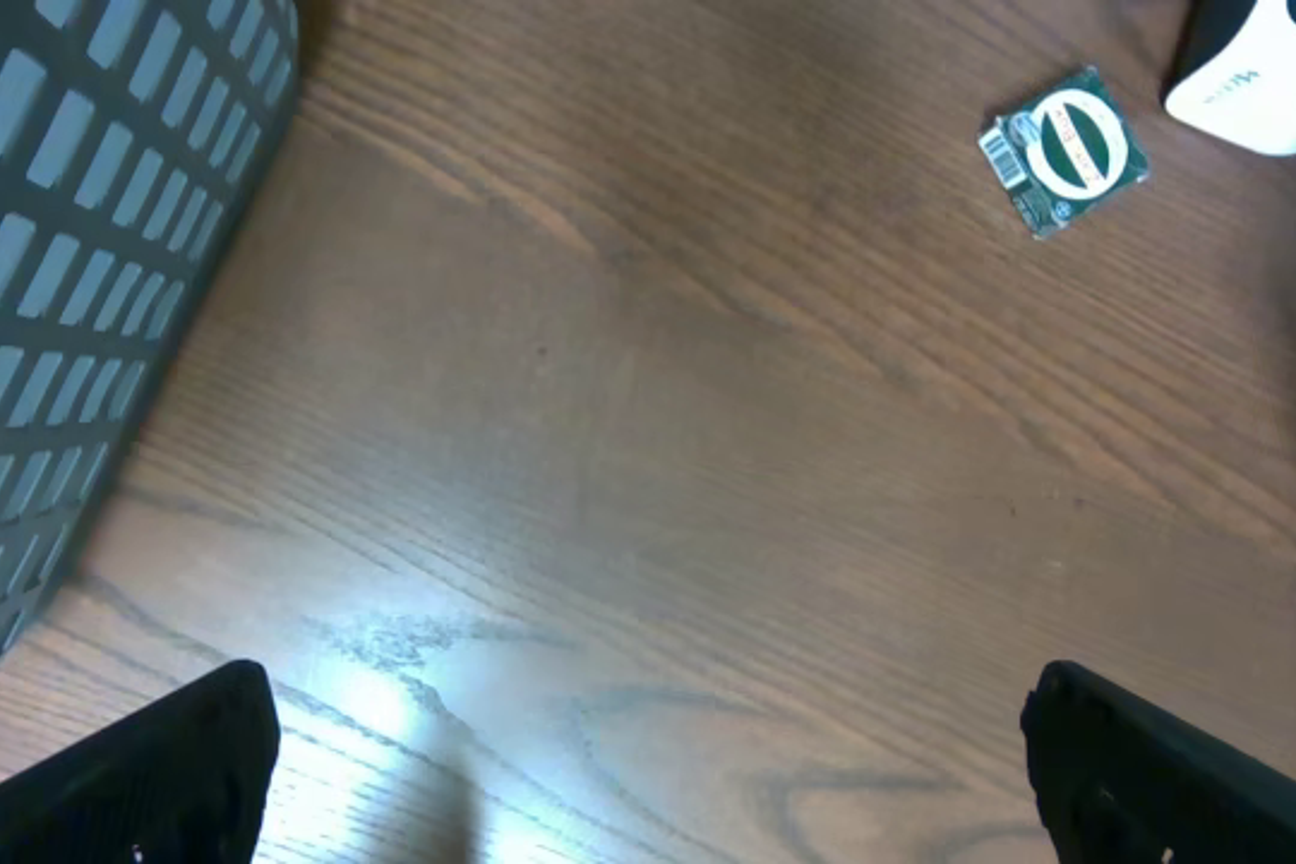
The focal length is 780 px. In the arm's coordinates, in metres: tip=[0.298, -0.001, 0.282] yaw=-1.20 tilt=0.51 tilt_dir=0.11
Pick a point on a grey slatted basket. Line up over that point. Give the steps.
Grey slatted basket: at (80, 116)
Where the gripper would land: (554, 521)
Offset right in the picture ≈ -0.138 m
Offset up in the picture ≈ 0.125 m
Picture right, in the arm's axes = (cos(yaw), sin(yaw)) = (cos(-1.20), sin(-1.20)) = (0.362, -0.932)
Picture up, in the arm's axes = (-sin(yaw), cos(yaw)) = (0.932, 0.362)
Move = offset right × picture right + offset up × picture up = -0.138 × (0.362, -0.932) + 0.125 × (0.932, 0.362) = (0.067, 0.174) m
New position = tip + move = (0.298, -0.001) + (0.067, 0.174) = (0.365, 0.173) m
Length of the move = √(0.067² + 0.174²) = 0.186 m
Already lined up (within 0.02 m)? 0.186 ≥ 0.02, so no
